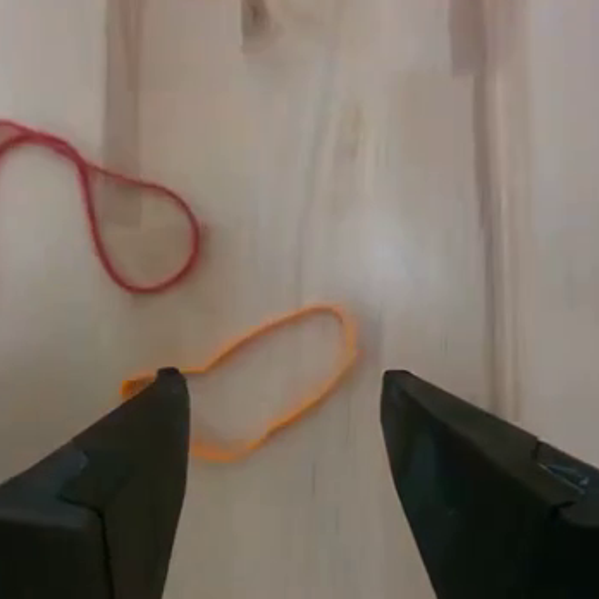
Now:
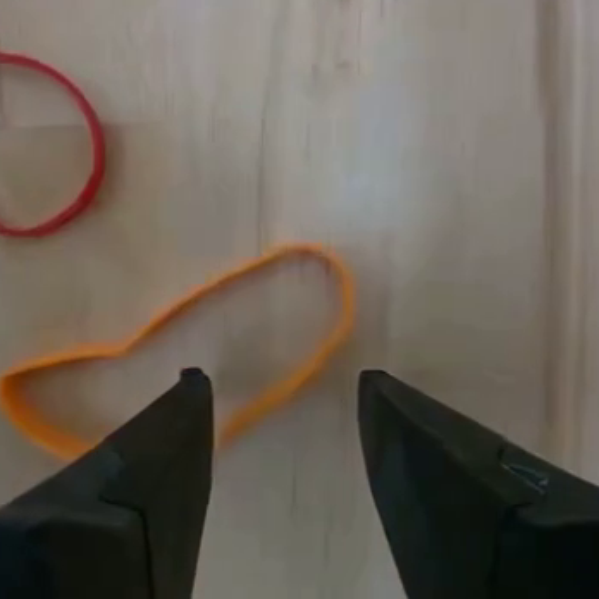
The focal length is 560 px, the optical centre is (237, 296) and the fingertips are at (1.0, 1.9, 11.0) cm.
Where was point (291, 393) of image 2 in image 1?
[311, 407]
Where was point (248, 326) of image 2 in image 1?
[284, 358]
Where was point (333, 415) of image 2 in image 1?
[341, 428]
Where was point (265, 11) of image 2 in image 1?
[304, 160]
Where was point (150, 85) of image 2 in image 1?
[231, 203]
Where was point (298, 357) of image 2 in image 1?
[317, 381]
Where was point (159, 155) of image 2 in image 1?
[233, 246]
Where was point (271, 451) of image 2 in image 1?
[295, 449]
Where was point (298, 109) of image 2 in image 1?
[323, 220]
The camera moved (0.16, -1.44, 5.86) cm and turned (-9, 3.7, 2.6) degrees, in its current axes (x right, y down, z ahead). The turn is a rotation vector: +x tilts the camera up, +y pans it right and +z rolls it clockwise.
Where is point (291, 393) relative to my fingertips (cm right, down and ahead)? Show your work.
In image 1: (311, 407)
Lens distortion: small
With the camera's turn undone = (311, 407) rotated by (9, -3.7, -2.6) degrees = (276, 315)
Shift in y = 315 − 393 = -78 px
Pixels from centre = 315 − 296 = 19 px
Depth = (focal length × move down − pixels from centre × move ahead) / shift = (560 × (-1.44) − 19 × 5.86) / (-78) = (-806.4 − 111.34) / (-78) = -917.74 / (-78) = 11.8 cm
Right of the camera = (x − centre x) × depth / focal length = (291 − 237) × 11.8 / 560 = 1.1 cm
Down from the camera = (y − centre y) × depth / focal length = (393 − 296) × 11.8 / 560 = 2.0 cm
From the fingertips = (right, down, depth) − fingertips = (1.1, 2.0, 11.8) − (1.0, 1.9, 11.0) = (0.1, 0.1, 0.8) cm
Between the fingers? maybe
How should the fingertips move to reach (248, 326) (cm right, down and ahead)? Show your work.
In image 1: (284, 358)
Lens distortion: small
With the camera's turn undone = (284, 358) rotated by (9, -3.7, -2.6) degrees = (248, 268)
Shift in y = 268 − 326 = -58 px
Pixels from centre = 268 − 296 = -28 px
Depth = (focal length × move down − pixels from centre × move ahead) / shift = (560 × (-1.44) − (-28) × 5.86) / (-58) = (-806.4 − (-164.08)) / (-58) = -642.32 / (-58) = 11.1 cm
Right of the camera = (x − centre x) × depth / focal length = (248 − 237) × 11.1 / 560 = 0.2 cm
Down from the camera = (y − centre y) × depth / focal length = (326 − 296) × 11.1 / 560 = 0.6 cm
From the fingertips = (right, down, depth) − fingertips = (0.2, 0.6, 11.1) − (1.0, 1.9, 11.0) = (-0.8, -1.3, 0.1) cm
Between the fingers? maybe
